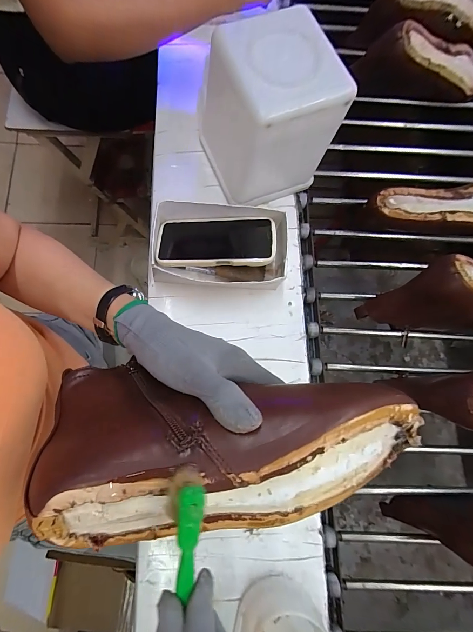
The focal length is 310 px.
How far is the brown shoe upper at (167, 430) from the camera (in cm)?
21.2
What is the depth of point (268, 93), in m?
0.358
